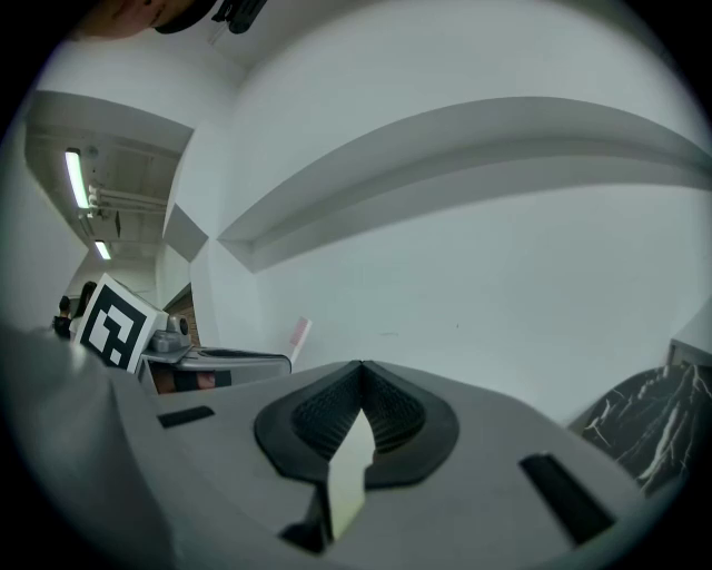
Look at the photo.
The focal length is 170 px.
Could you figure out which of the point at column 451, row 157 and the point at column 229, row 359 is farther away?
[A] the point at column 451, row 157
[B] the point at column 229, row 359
A
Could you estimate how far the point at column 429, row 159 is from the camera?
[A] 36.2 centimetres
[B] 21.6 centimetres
A
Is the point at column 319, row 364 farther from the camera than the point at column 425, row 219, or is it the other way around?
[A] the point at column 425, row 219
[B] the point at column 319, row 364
B
